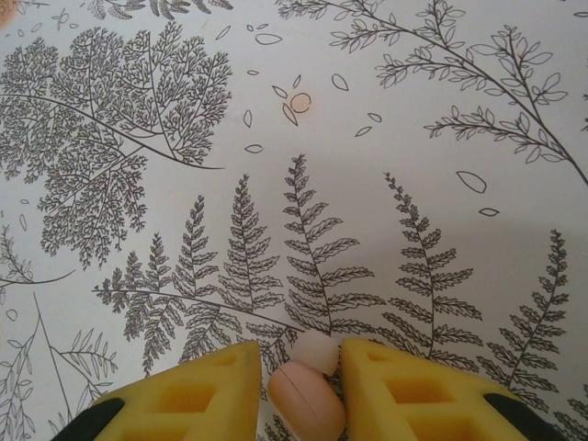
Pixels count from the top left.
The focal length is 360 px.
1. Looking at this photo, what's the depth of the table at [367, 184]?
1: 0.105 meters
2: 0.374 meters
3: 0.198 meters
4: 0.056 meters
1
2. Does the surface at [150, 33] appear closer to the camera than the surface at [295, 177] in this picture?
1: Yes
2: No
2
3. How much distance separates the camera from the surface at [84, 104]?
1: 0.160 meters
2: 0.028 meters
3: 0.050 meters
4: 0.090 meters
1
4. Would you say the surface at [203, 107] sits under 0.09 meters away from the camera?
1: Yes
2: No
2
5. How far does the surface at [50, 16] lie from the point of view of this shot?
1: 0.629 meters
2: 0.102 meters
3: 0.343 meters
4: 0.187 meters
4
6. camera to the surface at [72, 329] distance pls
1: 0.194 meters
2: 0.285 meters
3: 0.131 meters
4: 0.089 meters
3
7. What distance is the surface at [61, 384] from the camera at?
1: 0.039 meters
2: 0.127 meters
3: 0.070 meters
2
